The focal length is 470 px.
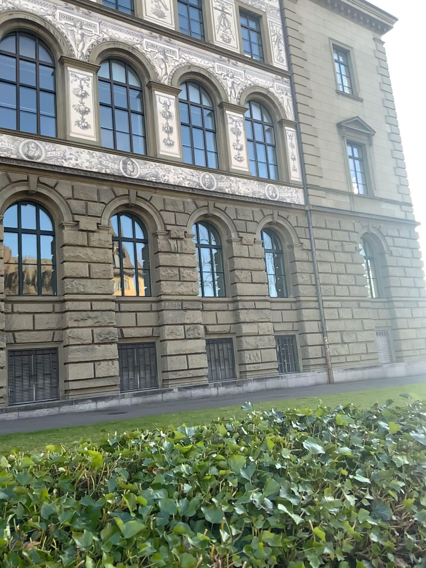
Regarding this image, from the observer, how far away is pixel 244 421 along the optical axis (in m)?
1.71

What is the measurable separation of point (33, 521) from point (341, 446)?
102 cm

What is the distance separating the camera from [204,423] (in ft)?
5.34

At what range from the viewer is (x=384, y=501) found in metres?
1.42

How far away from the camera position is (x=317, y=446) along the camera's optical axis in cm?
155

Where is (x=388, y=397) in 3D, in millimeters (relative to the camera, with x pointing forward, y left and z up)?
(2305, -859, -581)

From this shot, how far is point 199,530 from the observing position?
1.09 meters

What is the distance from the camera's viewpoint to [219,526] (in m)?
1.11

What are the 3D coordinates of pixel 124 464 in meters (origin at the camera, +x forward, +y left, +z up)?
(1.34, 0.25, -0.53)

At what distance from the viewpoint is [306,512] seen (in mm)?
1214

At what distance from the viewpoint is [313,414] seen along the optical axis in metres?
1.84

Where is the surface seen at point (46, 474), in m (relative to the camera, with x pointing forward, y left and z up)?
(1.22, 0.43, -0.51)

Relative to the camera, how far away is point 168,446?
143 centimetres

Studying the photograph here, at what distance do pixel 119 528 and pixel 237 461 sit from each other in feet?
1.45
